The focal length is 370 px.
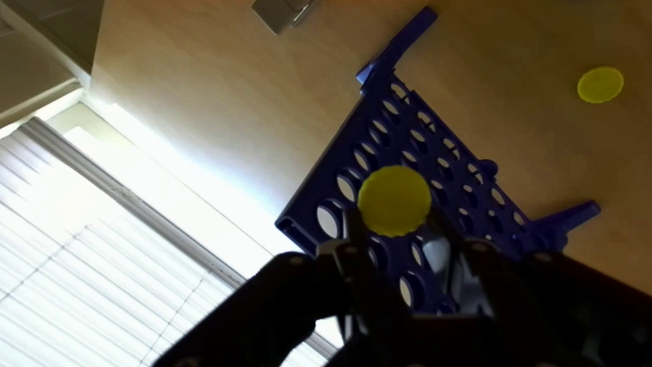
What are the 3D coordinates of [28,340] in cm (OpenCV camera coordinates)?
(-38.5, 19.7, 48.0)

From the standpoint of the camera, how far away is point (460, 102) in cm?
38.1

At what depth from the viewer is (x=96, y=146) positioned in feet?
2.186

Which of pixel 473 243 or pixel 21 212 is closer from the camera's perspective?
pixel 473 243

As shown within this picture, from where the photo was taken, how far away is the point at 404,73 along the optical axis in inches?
15.17

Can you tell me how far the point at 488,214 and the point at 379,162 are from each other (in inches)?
5.08

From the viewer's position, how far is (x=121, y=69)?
1.847 feet

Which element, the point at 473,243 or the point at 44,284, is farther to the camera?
the point at 44,284

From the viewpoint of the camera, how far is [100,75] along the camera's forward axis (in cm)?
59.1

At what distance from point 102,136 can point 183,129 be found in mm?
196

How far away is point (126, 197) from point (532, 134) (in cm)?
59.4

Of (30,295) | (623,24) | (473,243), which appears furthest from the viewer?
(30,295)

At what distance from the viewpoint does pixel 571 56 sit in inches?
12.44

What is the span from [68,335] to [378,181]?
0.547 metres

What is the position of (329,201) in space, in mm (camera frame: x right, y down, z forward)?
(1, 9, 224)

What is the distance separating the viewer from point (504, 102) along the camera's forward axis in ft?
1.190

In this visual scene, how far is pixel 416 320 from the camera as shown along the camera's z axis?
3.45 inches

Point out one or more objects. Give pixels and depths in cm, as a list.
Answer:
- yellow chip (394, 202): 15.8 cm
